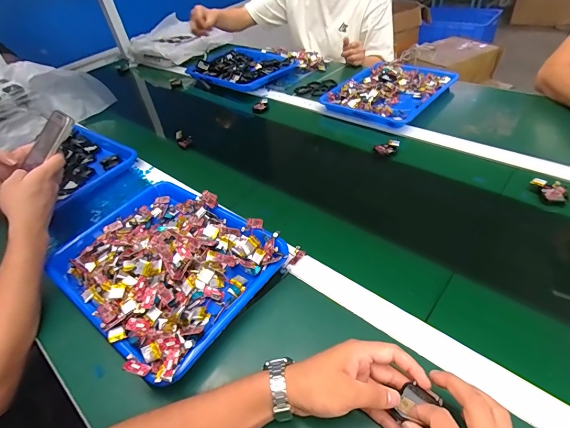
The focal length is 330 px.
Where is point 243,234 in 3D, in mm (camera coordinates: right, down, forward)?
(-65, 33, 523)

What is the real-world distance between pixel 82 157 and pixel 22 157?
204mm

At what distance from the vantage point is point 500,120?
72.4cm

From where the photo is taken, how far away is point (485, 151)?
0.65m

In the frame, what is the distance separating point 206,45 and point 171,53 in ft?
0.50

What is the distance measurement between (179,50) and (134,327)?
103.7 cm

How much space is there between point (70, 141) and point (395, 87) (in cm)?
83.8

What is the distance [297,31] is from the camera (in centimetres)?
118.2

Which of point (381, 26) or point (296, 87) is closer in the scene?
point (296, 87)

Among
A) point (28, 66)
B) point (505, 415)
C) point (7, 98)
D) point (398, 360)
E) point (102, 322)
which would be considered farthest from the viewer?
point (28, 66)

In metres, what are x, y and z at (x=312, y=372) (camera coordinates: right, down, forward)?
(0.026, 0.153, 0.319)

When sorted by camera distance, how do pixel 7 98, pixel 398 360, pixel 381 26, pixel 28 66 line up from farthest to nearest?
pixel 381 26
pixel 28 66
pixel 7 98
pixel 398 360

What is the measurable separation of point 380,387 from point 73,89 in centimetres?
110.6

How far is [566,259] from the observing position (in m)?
0.94

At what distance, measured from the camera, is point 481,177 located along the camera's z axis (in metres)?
0.61

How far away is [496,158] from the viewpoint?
637 millimetres

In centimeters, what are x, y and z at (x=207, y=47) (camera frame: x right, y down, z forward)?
(-29.2, -62.2, 123.8)

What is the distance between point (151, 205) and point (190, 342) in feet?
1.01

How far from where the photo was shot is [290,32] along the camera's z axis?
1215 millimetres

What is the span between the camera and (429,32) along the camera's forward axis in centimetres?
227.9

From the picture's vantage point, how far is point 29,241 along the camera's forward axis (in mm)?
491

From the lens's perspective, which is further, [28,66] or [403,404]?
[28,66]

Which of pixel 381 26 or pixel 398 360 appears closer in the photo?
pixel 398 360
